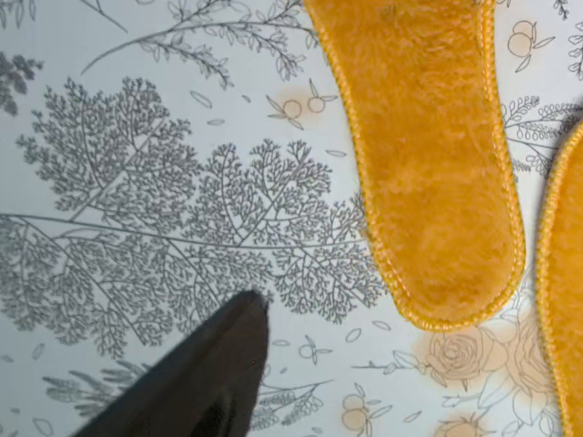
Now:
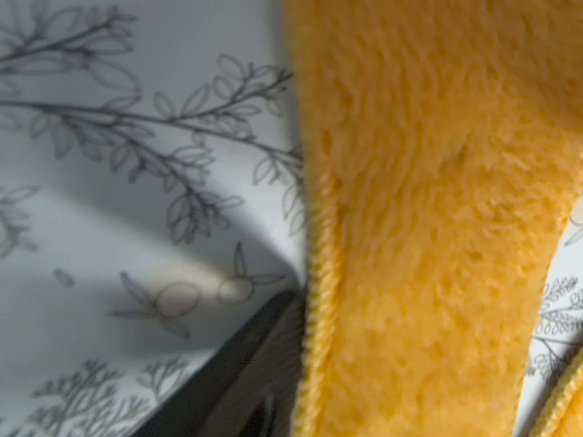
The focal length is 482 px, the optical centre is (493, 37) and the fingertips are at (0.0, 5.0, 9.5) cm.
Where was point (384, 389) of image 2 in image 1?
[395, 150]
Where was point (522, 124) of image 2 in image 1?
out of view
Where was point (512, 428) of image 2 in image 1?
[514, 201]
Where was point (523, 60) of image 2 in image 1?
out of view
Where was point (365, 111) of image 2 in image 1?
out of view
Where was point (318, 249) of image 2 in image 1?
[334, 69]
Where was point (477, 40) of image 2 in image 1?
out of view
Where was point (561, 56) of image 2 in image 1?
out of view
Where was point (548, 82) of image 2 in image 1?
out of view
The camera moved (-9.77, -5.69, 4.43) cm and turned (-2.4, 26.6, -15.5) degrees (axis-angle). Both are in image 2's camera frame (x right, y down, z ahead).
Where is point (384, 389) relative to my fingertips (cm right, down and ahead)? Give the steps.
Match in image 1: (395, 150)
Lens distortion: small
With the camera's turn undone = (395, 150) rotated by (2.4, -26.6, 15.5) degrees = (86, 82)
Disparity in y = 82 - 389 = -307 px
Pixels from centre = 82 - 37 = 45 px
Depth = (focal length * move down - pixels from centre * move ahead) / disparity = (482 * (-5.69) - 45 * 4.43) / (-307) = (-2742.58 - 199.35) / (-307) = -2941.93 / (-307) = 9.6 cm
Right of the camera: about -2.2 cm
Down from the camera: about 6.6 cm
From the fingertips = (right, down, depth) - fingertips = (-2.2, 6.6, 9.6) - (0.0, 5.0, 9.5) = (-2.2, 1.6, 0.1) cm
Between the fingers? maybe
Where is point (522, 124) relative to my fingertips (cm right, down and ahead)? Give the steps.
Match in image 1: out of view, so can't triangulate
Estimated depth: about 10.1 cm
Right of the camera = (x - centre x) * depth / focal length = (522 - 493) * 10.1 / 482 = 0.6 cm
Down from the camera = (y - centre y) * depth / focal length = (124 - 37) * 10.1 / 482 = 1.8 cm
From the fingertips = (right, down, depth) - fingertips = (0.6, 1.8, 10.1) - (0.0, 5.0, 9.5) = (0.6, -3.2, 0.6) cm
Between the fingers? no
